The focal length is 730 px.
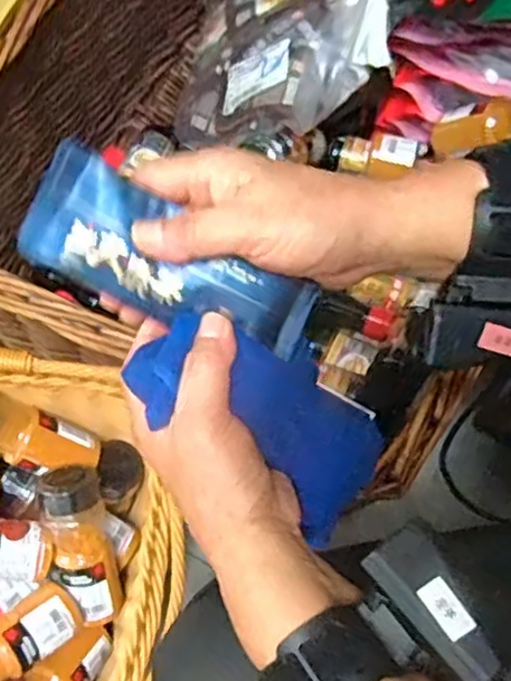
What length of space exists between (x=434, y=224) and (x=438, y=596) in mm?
166

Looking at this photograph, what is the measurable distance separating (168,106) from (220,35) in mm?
104

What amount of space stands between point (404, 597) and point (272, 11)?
0.664 metres

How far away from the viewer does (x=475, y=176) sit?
1.159 feet

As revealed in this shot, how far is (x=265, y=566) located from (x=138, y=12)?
68.3 cm

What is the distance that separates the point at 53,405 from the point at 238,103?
362 millimetres

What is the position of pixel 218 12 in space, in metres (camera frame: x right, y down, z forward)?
(-0.045, -0.348, 0.868)

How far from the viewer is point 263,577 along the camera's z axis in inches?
11.99

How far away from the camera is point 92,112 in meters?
0.796

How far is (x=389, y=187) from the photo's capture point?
0.349 metres

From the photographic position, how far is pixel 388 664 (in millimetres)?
282

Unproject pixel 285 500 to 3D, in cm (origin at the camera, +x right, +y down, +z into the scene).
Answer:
(1.4, 7.9, 34.5)

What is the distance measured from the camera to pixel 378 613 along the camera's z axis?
30.3 centimetres

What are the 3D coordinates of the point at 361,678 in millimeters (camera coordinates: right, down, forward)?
(43, 137, 277)

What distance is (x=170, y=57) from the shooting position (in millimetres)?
878

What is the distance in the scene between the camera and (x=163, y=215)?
35.7 cm

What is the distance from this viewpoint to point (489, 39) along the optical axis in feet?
2.264
